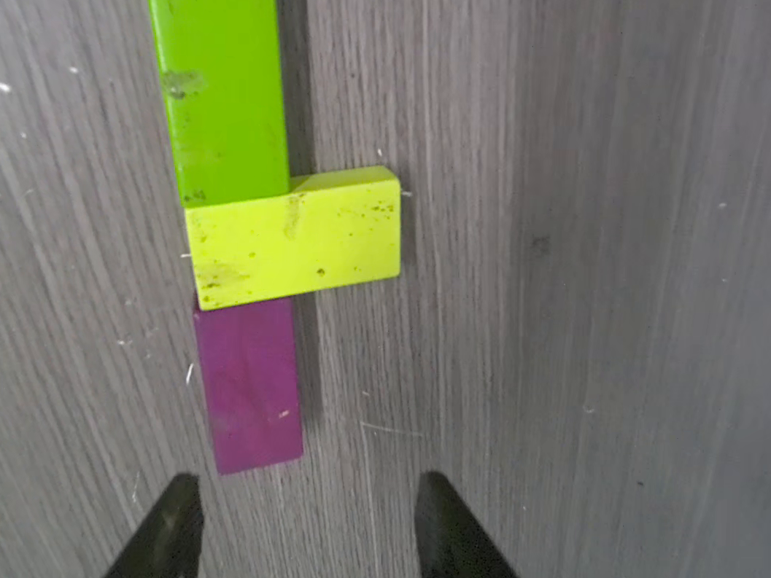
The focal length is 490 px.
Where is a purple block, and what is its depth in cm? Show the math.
Pixel: (249, 385)
Opposite edges: (204, 393), (298, 381)
Apparent size = √((298 − 204)² + (393 − 381)²) = 95 px
True size ≈ 2.9 cm
Depth = focal length × true size ÷ apparent size = 490 × 2.9 ÷ 95 = 15.0 cm
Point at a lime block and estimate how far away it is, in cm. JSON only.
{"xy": [294, 237], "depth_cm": 13.6}
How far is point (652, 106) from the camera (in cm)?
15.9
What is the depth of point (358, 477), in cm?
18.9
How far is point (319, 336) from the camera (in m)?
0.165
